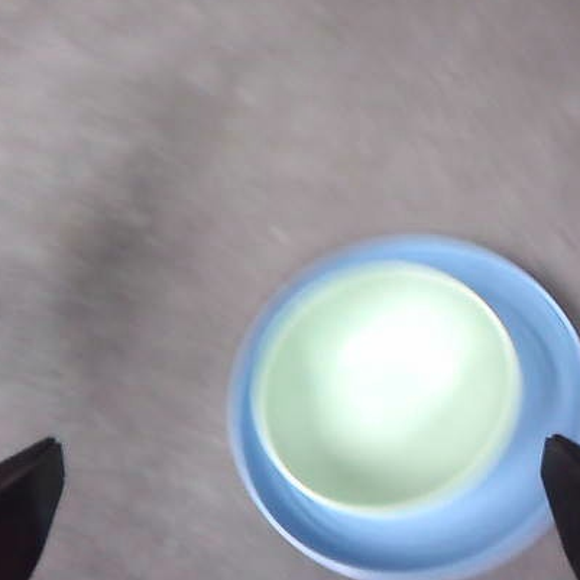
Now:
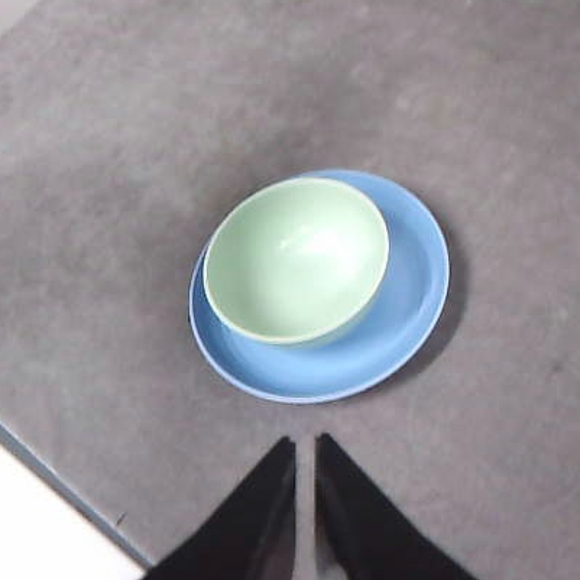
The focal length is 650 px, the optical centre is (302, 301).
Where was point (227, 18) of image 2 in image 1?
[52, 45]
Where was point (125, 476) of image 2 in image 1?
hidden
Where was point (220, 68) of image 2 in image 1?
[52, 100]
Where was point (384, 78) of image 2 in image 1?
[224, 77]
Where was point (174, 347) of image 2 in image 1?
[46, 417]
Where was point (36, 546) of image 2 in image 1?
out of view
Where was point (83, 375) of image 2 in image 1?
out of view
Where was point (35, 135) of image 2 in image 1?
out of view
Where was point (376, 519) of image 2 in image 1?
on the gripper
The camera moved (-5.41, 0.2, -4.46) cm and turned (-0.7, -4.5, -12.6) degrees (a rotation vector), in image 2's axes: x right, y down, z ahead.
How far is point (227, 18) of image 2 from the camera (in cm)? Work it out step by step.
Match in image 1: (52, 45)
Lens distortion: small
With the camera's turn undone = (52, 45) rotated by (0.7, 4.5, 12.6) degrees = (168, 0)
Shift in x = 168 - 227 = -59 px
Pixels from centre = 168 - 302 = -134 px
Depth = (focal length · move right - pixels from centre · move ahead) / shift = (650 · (-5.41) - (-134) · (-4.46)) / (-59) = (-3516.5 - 597.64) / (-59) = -4114.14 / (-59) = 69.7 cm
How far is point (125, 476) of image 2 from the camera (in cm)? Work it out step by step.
Match in image 1: hidden, so can't triangulate
Depth ≈ 47.5 cm
